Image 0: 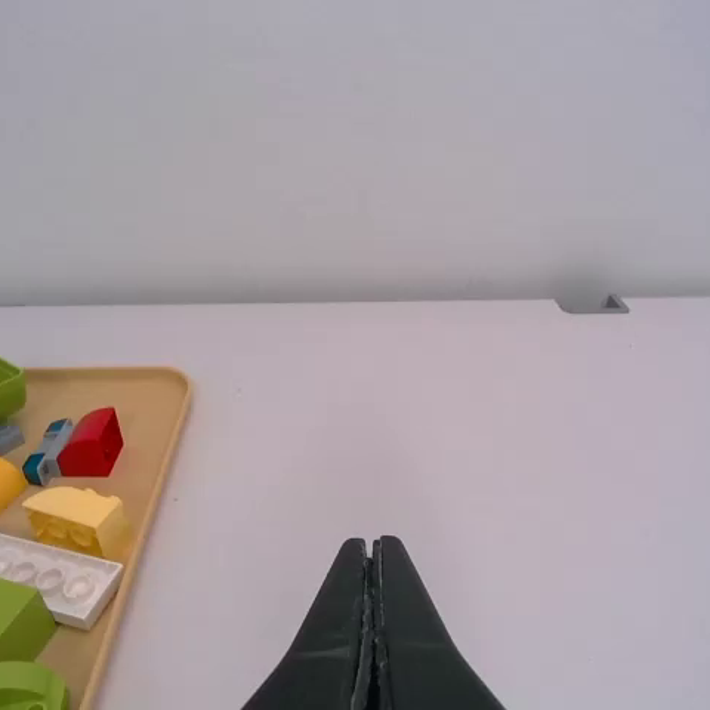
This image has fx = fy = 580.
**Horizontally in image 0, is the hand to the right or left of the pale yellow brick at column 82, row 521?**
right

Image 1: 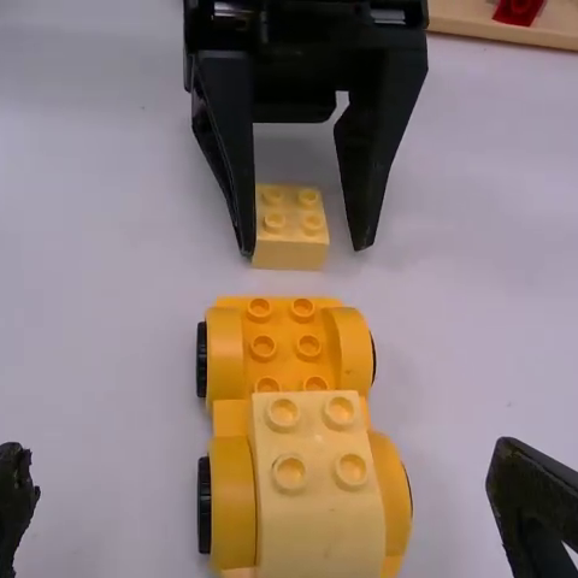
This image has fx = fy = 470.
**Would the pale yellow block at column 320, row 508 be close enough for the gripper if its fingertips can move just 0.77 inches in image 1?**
no

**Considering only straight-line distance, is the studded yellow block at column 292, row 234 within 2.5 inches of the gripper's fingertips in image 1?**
no

